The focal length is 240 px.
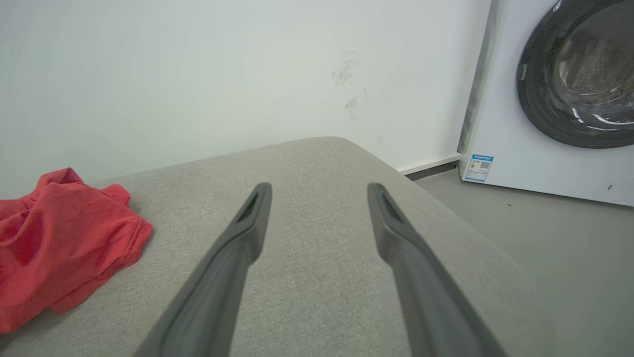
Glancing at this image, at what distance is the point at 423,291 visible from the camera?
0.063 metres

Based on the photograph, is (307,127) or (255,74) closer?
(255,74)

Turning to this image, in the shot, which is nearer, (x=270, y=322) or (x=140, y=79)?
(x=270, y=322)

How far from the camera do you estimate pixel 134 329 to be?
20.0 centimetres

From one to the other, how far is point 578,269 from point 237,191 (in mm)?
848

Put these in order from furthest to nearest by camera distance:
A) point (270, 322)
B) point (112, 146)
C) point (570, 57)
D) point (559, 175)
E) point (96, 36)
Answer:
1. point (559, 175)
2. point (570, 57)
3. point (112, 146)
4. point (96, 36)
5. point (270, 322)

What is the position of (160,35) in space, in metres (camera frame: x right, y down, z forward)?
(-0.340, -0.308, 0.515)

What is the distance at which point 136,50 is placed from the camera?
0.512m

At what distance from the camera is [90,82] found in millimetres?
506

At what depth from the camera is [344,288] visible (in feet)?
0.767

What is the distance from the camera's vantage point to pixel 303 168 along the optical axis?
0.421 meters

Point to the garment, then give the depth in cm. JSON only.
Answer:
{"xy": [60, 238], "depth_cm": 20.3}

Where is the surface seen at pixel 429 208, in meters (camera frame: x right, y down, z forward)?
(0.157, 0.045, 0.334)

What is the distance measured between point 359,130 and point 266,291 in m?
0.647

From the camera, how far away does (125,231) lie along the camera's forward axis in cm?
25.9

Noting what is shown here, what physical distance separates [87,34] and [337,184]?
0.598 metres

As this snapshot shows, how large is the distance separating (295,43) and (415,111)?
470mm

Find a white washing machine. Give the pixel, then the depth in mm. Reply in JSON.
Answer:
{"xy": [559, 99], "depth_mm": 664}

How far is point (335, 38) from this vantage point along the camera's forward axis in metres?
0.643
